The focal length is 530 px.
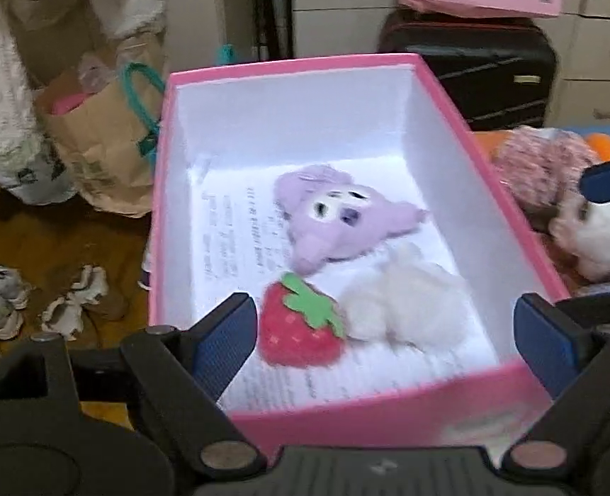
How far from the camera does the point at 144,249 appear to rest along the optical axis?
1.294m

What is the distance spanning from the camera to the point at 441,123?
0.376m

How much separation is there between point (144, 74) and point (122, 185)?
241 mm

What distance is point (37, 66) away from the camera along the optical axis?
4.025 feet

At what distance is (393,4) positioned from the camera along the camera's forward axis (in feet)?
3.424

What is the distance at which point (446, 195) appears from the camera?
388mm

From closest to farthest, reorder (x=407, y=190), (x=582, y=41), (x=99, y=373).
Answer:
1. (x=99, y=373)
2. (x=407, y=190)
3. (x=582, y=41)

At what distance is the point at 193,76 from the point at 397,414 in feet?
0.968

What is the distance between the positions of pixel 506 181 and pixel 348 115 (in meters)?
0.150

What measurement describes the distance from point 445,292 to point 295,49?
0.883m

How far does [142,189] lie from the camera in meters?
1.126

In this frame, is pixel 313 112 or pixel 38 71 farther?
pixel 38 71

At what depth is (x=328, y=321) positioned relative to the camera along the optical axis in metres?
0.328

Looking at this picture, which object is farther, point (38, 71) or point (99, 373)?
point (38, 71)

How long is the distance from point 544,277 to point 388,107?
235mm

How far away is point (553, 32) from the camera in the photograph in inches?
42.86

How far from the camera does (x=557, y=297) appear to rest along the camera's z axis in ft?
0.815

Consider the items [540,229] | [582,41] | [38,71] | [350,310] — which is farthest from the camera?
[38,71]

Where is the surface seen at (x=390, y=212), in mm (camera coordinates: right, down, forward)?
(64, -26, 394)

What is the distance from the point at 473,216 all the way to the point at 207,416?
0.974 ft

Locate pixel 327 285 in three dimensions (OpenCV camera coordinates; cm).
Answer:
(1.6, 2.7, 38.8)

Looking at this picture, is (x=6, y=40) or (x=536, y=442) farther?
(x=6, y=40)

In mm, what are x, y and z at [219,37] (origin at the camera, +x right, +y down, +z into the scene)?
(-223, -509, 1224)
